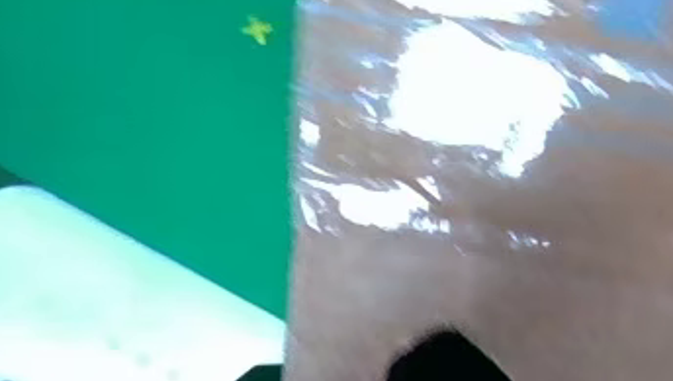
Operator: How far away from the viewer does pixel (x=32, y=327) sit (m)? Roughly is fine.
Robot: 0.48
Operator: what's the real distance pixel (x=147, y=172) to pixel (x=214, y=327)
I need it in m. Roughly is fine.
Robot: 0.09
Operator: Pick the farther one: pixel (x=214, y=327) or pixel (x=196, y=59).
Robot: pixel (x=214, y=327)
